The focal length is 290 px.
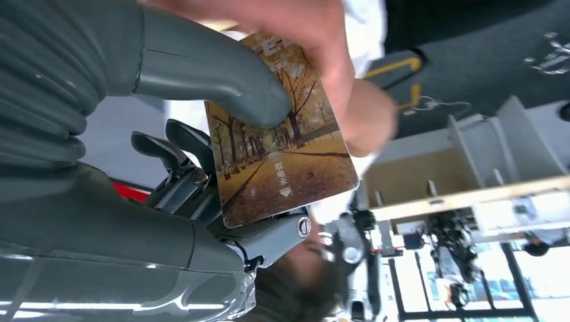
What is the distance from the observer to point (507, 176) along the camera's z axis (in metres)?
2.206

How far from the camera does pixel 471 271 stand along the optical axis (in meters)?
3.072

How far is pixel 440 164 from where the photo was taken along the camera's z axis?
2403mm

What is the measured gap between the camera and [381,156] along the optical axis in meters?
2.607

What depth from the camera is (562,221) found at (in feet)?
6.644

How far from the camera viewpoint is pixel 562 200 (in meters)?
2.069

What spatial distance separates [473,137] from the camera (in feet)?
7.872

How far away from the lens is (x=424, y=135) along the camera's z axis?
2565mm
